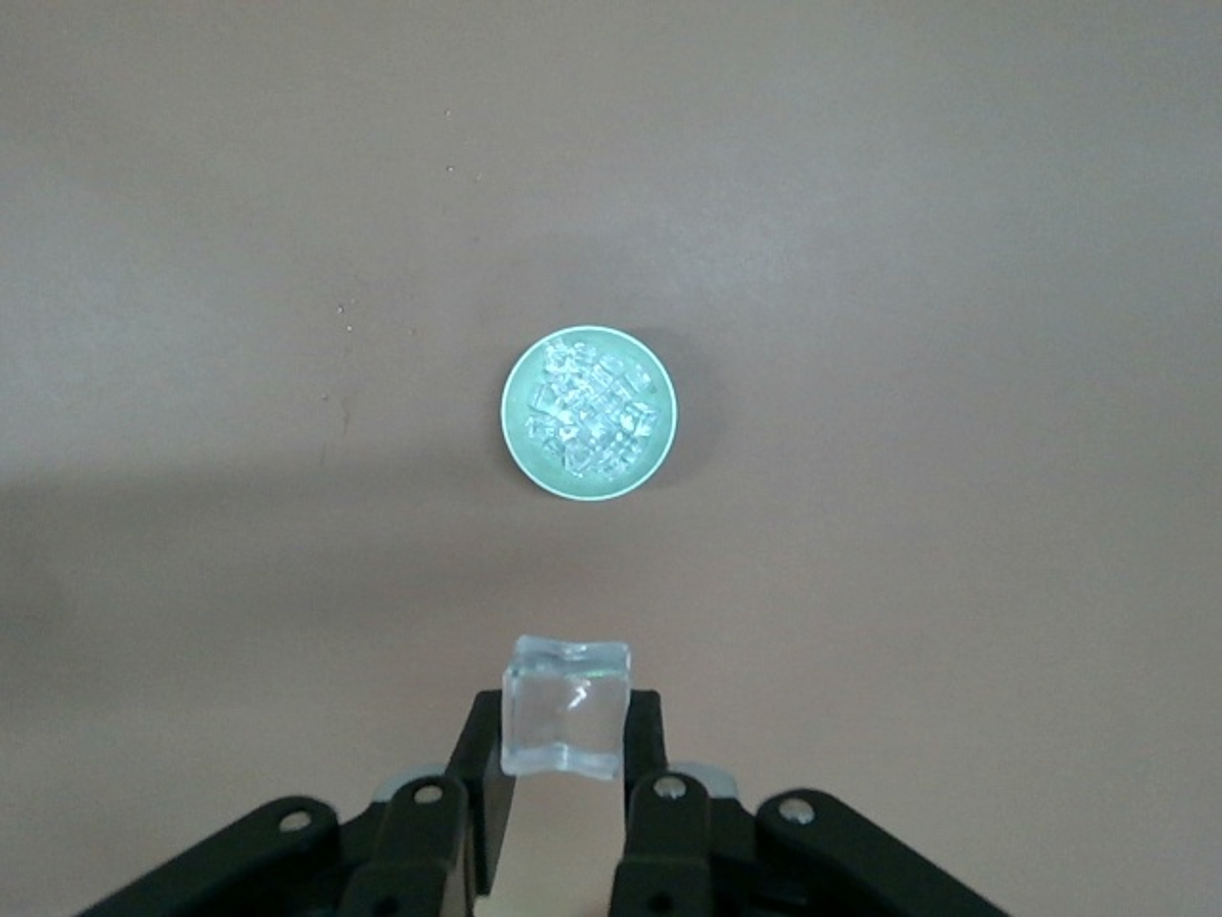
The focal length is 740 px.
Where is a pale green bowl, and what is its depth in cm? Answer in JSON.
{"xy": [541, 467], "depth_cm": 59.7}
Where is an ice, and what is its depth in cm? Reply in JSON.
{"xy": [566, 692], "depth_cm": 14.3}
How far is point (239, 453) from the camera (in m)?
0.628
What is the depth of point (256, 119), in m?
0.582
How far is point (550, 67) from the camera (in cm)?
57.4
